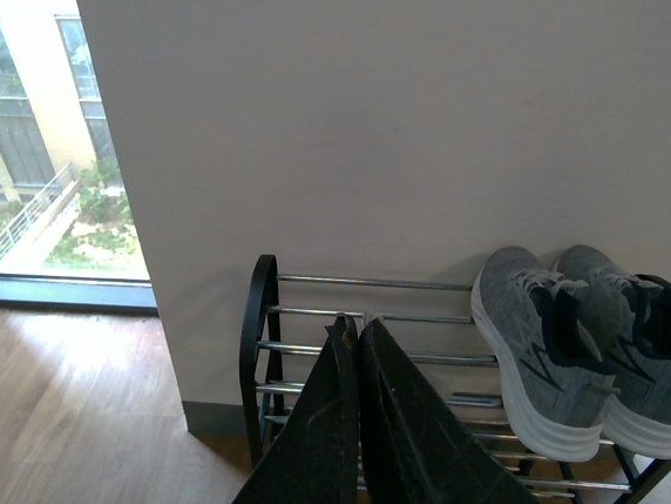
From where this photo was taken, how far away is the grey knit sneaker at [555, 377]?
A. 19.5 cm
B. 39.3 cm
B
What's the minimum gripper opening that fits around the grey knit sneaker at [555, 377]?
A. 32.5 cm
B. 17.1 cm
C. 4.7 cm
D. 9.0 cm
D
